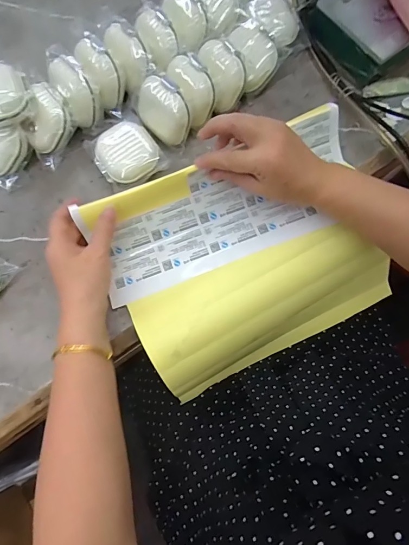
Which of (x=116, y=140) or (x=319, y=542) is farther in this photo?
(x=116, y=140)

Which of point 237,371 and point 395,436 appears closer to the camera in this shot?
point 395,436

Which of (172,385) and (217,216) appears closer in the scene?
(172,385)

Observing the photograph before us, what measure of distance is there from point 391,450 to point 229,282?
214 mm

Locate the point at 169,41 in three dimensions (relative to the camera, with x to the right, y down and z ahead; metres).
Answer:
(-0.043, -0.286, 0.431)

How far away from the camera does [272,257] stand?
39.9cm

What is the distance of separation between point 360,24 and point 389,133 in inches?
6.00

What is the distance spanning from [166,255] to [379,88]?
36.4cm

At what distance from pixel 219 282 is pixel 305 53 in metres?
0.36

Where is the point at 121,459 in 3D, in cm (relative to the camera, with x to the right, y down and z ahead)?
(-7.4, 16.7, 31.1)

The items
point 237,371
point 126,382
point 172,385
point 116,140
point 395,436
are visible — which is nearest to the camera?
point 395,436

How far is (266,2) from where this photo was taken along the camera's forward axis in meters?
0.47

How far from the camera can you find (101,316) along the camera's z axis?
1.138ft

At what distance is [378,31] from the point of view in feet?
1.47

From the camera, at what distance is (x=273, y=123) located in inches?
13.48

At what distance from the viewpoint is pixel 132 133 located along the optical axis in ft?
1.39

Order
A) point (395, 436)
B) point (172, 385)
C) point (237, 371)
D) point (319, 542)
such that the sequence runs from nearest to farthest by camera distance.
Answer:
point (319, 542), point (395, 436), point (172, 385), point (237, 371)

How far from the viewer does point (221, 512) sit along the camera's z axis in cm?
33.0

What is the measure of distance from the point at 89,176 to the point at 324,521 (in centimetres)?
43.1

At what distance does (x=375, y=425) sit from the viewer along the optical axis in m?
0.31

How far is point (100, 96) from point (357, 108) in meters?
0.33

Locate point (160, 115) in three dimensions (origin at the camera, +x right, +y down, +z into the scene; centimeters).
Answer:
(-5.3, -19.2, 42.4)

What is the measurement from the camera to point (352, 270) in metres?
0.43
